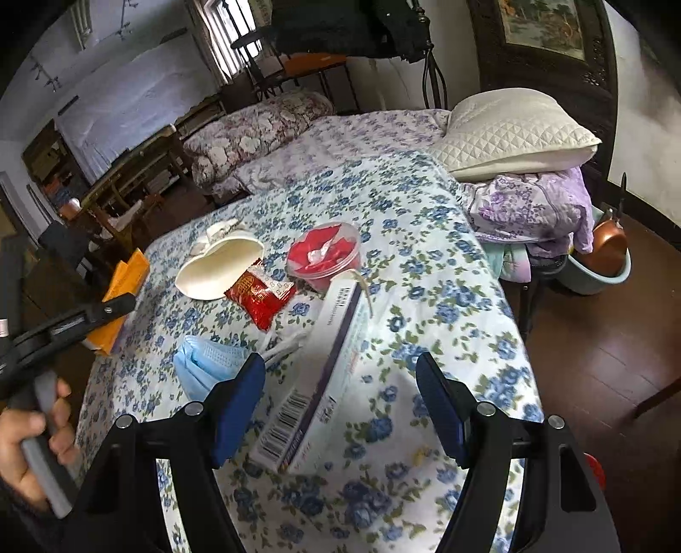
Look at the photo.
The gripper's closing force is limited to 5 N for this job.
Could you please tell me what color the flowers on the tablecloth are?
The flowers on the tablecloth are blue.
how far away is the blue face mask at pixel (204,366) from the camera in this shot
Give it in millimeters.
150 mm
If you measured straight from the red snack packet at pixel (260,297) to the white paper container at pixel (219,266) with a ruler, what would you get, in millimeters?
63 mm
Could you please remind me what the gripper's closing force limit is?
5 N
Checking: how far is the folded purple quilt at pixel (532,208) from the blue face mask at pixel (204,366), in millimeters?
440 mm
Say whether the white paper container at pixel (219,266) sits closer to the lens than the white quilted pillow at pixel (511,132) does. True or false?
true
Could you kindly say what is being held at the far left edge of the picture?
A dark hand-held gripper device
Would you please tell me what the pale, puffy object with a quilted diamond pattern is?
It is a pillow.
